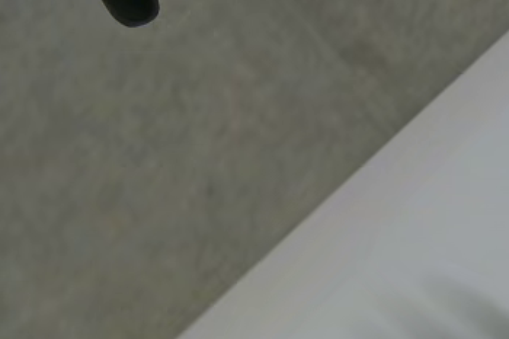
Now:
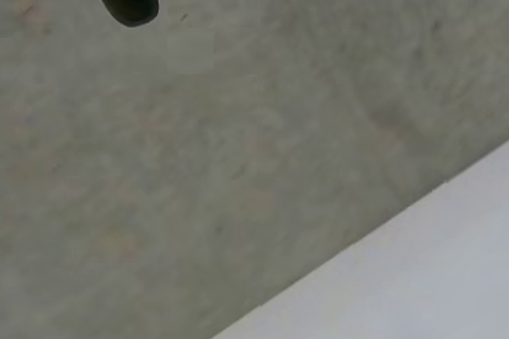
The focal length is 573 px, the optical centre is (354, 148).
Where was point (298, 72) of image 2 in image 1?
[262, 23]
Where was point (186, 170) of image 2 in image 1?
[168, 138]
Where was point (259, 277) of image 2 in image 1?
[258, 230]
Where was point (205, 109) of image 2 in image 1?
[176, 75]
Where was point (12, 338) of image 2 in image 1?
[26, 328]
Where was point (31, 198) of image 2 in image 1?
[18, 189]
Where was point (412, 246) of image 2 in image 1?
[401, 171]
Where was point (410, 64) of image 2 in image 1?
[370, 0]
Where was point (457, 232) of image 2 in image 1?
[442, 148]
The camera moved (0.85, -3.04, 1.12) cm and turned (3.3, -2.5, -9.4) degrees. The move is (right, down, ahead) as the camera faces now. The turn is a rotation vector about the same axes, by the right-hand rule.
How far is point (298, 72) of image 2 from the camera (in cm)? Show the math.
Match in image 1: (262, 23)
Lens distortion: small
Without the rotation = (262, 23) rotated by (-3.3, 2.5, 9.4) degrees = (307, 47)
Parallax in y = 47 − 72 = -25 px
Pixels from centre = 47 − 148 = -101 px
Depth = (focal length × move down − pixels from centre × move ahead) / parallax = (573 × (-3.04) − (-101) × 1.12) / (-25) = (-1741.92 − (-113.12)) / (-25) = -1628.8 / (-25) = 65.2 cm
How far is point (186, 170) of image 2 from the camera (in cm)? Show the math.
Match in image 1: (168, 138)
Lens distortion: small
Without the rotation = (168, 138) rotated by (-3.3, 2.5, 9.4) degrees = (197, 143)
Parallax in y = 143 − 170 = -27 px
Pixels from centre = 143 − 148 = -5 px
Depth = (focal length × move down − pixels from centre × move ahead) / parallax = (573 × (-3.04) − (-5) × 1.12) / (-27) = (-1741.92 − (-5.6)) / (-27) = -1736.32 / (-27) = 64.3 cm
